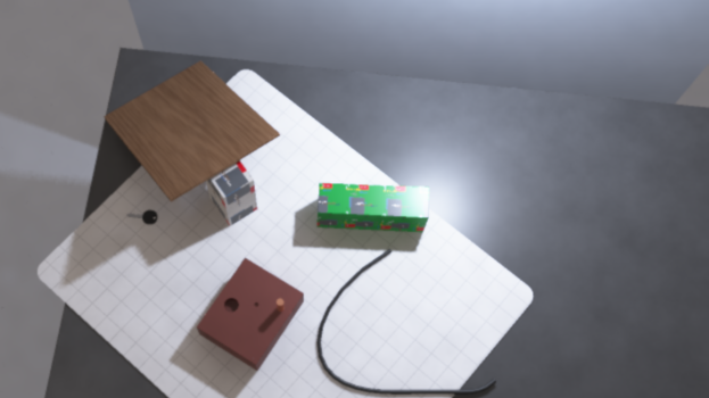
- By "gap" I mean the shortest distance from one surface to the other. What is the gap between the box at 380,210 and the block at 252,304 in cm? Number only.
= 10.3
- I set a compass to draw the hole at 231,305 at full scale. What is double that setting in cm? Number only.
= 2.0
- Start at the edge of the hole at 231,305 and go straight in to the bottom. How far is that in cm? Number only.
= 1.0
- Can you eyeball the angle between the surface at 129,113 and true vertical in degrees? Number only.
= 63
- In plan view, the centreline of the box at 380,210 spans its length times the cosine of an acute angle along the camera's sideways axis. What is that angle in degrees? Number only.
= 2
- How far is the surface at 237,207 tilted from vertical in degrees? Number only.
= 0
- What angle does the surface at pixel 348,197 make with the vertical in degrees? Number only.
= 90
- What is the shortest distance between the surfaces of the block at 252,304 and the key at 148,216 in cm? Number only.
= 14.8
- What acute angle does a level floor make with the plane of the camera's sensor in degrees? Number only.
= 24
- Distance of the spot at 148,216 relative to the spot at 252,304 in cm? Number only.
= 21.3
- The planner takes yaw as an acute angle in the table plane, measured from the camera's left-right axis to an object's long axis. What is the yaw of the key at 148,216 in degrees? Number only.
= 6
